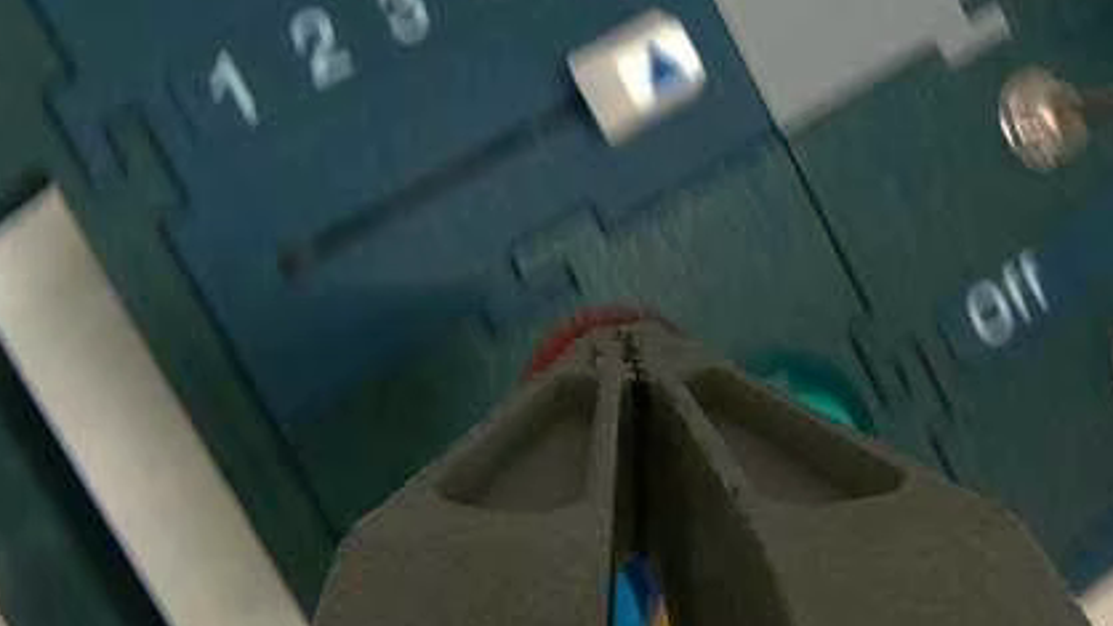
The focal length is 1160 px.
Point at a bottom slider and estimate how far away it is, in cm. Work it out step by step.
Pixel: (635, 75)
Edges: (586, 105), (690, 46)
Span in the image = sqrt((690 - 586)^2 + (105 - 46)^2) = 120 px
Physical span ≈ 2.1 cm
Distance = focal length * physical span / span in the image = 1160 * 2.1 / 120 = 20.3 cm
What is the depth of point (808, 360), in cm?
20.6
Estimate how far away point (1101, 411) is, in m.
0.224
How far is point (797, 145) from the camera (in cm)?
20.7
